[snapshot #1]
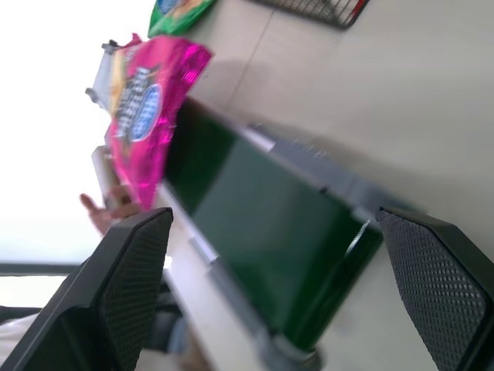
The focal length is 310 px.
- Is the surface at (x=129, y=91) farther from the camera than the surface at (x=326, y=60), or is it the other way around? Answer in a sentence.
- Comparing the surface at (x=326, y=60) and the surface at (x=129, y=91), the more distant object is the surface at (x=129, y=91).
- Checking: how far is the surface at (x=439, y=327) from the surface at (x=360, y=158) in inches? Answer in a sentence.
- The real-world distance between the surface at (x=439, y=327) and the surface at (x=360, y=158) is approximately 6.5 in.
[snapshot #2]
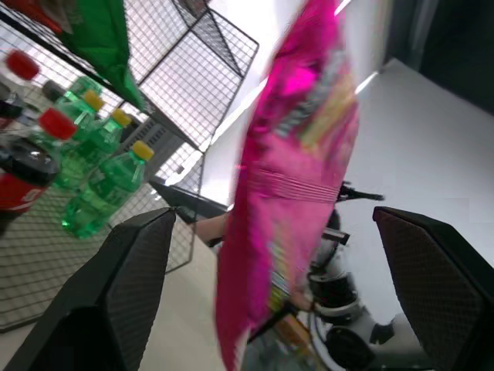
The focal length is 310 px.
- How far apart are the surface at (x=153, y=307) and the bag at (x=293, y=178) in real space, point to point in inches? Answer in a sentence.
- From the surface at (x=153, y=307) to the bag at (x=293, y=178) it is 3.0 in.
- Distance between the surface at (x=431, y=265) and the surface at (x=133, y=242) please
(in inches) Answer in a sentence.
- The actual distance between the surface at (x=431, y=265) and the surface at (x=133, y=242) is close to 2.8 in.
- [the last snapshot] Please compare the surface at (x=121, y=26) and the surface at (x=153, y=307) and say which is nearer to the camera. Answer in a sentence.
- Comparing the surface at (x=121, y=26) and the surface at (x=153, y=307), the smaller distance from the camera belongs to the surface at (x=153, y=307).
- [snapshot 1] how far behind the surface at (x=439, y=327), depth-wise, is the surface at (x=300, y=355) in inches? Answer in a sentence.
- Taking the surface at (x=439, y=327) as the reference, the surface at (x=300, y=355) is farther away by 3.5 in.
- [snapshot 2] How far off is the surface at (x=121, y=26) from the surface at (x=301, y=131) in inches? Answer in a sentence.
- The Euclidean distance from the surface at (x=301, y=131) to the surface at (x=121, y=26) measures 6.1 in.
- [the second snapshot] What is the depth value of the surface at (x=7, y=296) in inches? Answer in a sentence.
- The surface at (x=7, y=296) has a depth from the camera of 10.6 in.
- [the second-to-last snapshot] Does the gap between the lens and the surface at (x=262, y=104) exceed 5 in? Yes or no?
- Yes
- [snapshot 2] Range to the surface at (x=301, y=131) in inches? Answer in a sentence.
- From where the picture was taken, the surface at (x=301, y=131) is about 5.0 in away.
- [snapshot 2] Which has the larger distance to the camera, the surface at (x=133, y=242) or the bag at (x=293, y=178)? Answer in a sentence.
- For the surface at (x=133, y=242) versus the bag at (x=293, y=178), the deeper object is the bag at (x=293, y=178).
